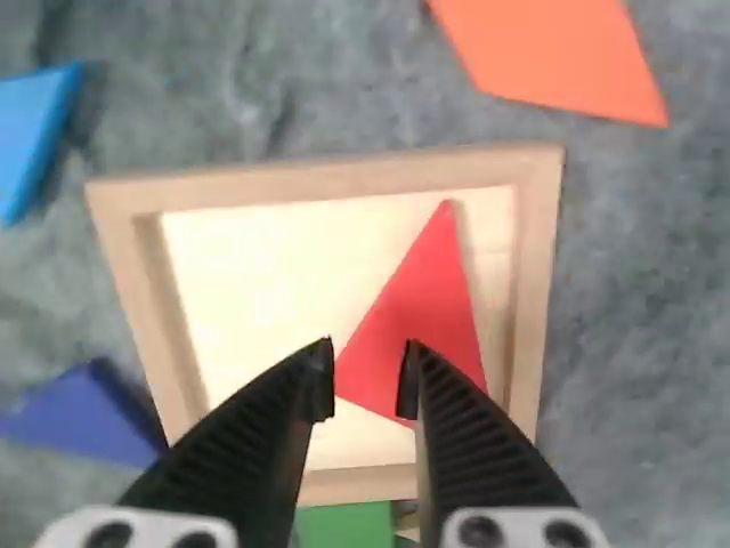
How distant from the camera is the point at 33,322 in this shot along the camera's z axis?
0.17m

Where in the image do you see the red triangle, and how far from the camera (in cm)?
[428, 301], 15.8 cm

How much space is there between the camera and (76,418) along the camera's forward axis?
0.17 meters

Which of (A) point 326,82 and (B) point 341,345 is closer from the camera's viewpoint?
(A) point 326,82

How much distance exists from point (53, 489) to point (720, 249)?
24.6cm

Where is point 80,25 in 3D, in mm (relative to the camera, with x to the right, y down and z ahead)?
(-71, -62, 133)

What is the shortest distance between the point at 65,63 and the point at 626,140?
15.4 centimetres

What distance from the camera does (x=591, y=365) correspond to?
0.18m

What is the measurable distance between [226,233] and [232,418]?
68 mm

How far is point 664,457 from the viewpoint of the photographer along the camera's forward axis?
199 mm

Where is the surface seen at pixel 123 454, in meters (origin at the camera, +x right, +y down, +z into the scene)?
(-0.079, 0.063, 0.175)

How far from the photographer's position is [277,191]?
0.459ft

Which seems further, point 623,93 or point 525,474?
point 623,93

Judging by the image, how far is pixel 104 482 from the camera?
7.57 inches

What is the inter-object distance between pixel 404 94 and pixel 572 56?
44mm

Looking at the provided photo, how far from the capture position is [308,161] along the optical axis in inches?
5.61

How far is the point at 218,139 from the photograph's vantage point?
0.15 m

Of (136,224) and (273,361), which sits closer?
(136,224)
